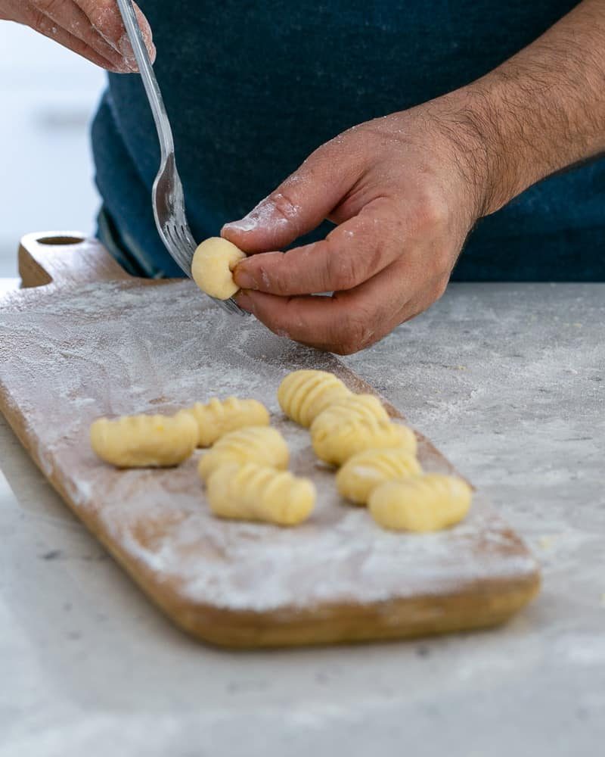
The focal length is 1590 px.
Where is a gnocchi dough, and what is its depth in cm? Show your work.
Location: (260, 494)
Opposite edges: (207, 487), (314, 502)
Size in the image = √((314 − 207)² + (502 − 487)²) = 108 px
Actual size ≈ 3.6 cm
Distance = focal length × actual size / size in the image = 1590 × 3.6 / 108 = 53.0 cm
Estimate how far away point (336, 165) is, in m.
0.67
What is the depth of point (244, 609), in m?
0.49
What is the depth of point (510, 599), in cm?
50.4
